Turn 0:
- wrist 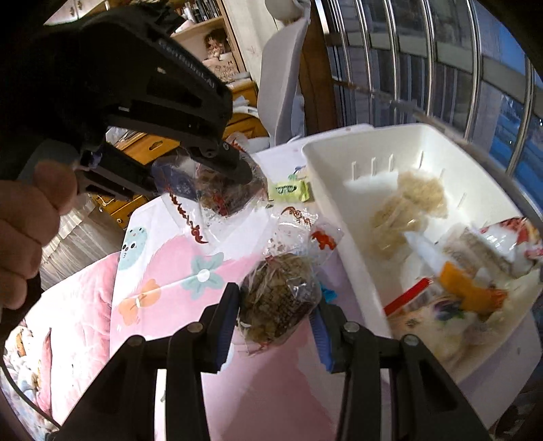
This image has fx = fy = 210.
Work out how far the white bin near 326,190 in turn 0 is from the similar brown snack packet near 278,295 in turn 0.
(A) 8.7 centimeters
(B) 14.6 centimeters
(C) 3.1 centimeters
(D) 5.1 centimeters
(B) 14.6 centimeters
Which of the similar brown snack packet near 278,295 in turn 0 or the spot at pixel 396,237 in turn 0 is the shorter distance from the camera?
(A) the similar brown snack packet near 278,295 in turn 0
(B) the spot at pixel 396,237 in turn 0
(A) the similar brown snack packet near 278,295 in turn 0
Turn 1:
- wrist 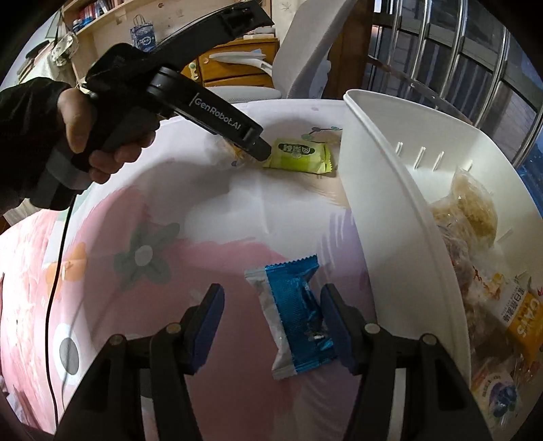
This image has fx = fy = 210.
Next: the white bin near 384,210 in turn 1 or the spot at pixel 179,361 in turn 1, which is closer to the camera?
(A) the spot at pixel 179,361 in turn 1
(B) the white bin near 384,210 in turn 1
(A) the spot at pixel 179,361 in turn 1
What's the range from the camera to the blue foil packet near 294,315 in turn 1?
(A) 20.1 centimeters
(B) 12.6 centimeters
(B) 12.6 centimeters
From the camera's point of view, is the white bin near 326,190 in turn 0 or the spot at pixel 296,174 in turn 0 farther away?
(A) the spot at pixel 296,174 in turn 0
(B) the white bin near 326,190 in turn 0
(A) the spot at pixel 296,174 in turn 0
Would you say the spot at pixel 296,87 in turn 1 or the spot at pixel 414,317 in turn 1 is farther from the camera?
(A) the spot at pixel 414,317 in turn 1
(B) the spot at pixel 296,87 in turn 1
(B) the spot at pixel 296,87 in turn 1
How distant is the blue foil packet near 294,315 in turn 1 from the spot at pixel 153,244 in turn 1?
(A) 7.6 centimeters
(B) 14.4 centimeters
(B) 14.4 centimeters
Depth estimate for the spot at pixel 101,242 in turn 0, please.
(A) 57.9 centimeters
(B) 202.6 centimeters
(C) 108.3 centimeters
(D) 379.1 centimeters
(C) 108.3 centimeters
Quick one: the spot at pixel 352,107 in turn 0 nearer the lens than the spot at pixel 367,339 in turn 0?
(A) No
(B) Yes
(A) No
